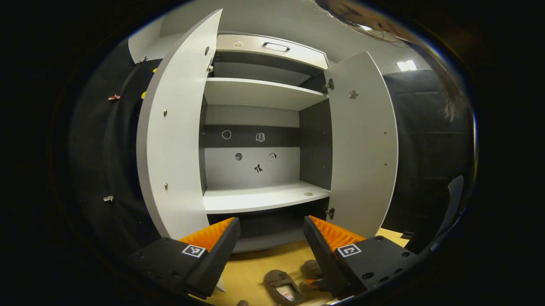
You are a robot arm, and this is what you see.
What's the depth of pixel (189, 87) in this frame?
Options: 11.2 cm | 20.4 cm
20.4 cm
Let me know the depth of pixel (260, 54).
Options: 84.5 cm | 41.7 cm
41.7 cm
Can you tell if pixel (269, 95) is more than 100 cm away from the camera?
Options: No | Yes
No
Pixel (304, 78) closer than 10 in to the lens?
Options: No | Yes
No
